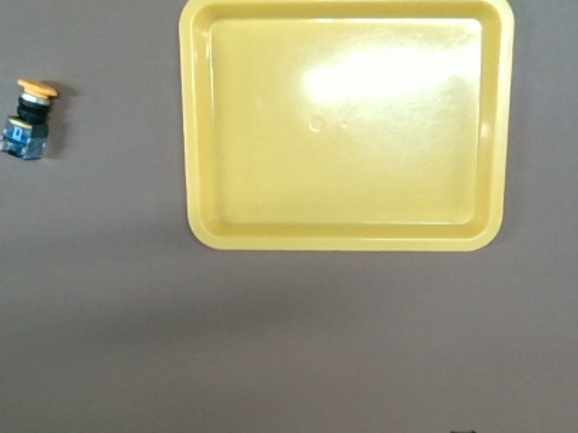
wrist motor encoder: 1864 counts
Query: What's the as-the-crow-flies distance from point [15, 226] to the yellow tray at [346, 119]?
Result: 39.6 cm
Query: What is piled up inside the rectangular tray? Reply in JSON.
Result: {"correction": "Nothing is piled up in the tray; it is empty."}
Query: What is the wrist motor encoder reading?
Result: 1864 counts
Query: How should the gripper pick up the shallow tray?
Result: Pinch its rim and keep it level.
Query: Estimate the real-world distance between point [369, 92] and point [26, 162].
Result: 38.8 cm
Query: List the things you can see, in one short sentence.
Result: There is a yellow tray, a small part with an orange cap and a blue base, and a bit of something dark at the bottom edge, all on a grey surface.
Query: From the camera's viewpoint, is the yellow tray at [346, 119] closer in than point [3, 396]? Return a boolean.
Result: True
